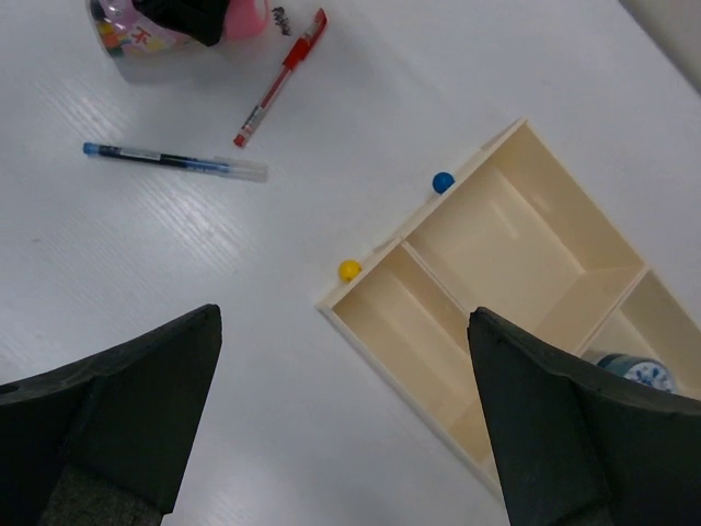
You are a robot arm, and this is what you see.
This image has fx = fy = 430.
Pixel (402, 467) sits 372 millimeters from the camera.
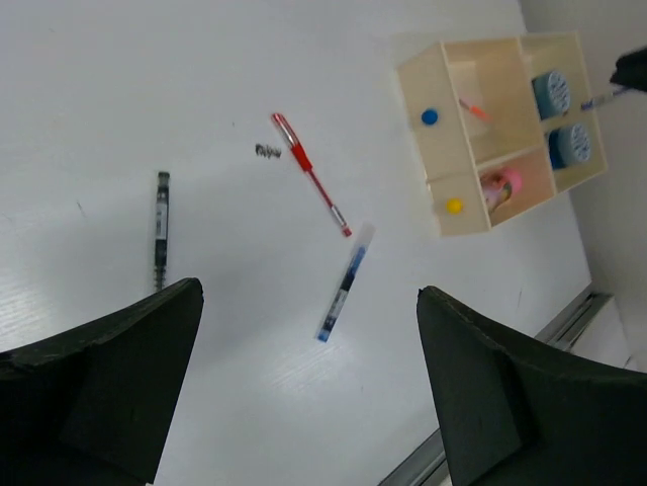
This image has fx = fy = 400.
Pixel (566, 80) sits 632 millimeters from the camera.
